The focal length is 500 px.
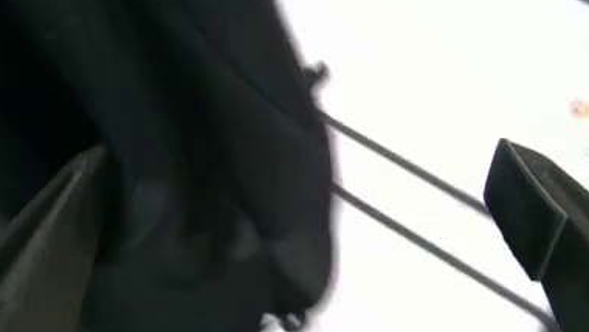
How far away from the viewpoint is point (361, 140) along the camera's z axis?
1.184 meters

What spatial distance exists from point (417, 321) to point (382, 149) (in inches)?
15.26

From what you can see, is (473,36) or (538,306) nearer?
(538,306)

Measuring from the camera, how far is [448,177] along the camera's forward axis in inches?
45.21

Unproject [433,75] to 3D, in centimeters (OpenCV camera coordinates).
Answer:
(34.2, -22.6, 126.6)

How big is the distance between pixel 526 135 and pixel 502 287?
0.368 m

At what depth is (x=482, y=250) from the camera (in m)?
1.075

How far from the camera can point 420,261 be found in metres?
1.065

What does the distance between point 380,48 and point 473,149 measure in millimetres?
347

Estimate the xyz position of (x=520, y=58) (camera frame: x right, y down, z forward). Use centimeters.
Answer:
(56.5, -27.1, 128.9)

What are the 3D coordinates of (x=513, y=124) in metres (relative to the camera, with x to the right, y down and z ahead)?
(0.514, -0.097, 1.206)

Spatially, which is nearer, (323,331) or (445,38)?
(323,331)

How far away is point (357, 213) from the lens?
3.631ft

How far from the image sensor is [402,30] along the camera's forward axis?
1324 mm

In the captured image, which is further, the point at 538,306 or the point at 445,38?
the point at 445,38

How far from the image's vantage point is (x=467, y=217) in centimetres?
110.7

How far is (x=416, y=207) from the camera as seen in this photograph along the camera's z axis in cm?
111.6

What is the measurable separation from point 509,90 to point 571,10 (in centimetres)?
32.2

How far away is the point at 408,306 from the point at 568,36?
2.717 ft

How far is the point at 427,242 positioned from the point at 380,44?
53.0 cm

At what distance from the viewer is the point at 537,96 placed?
1.241m
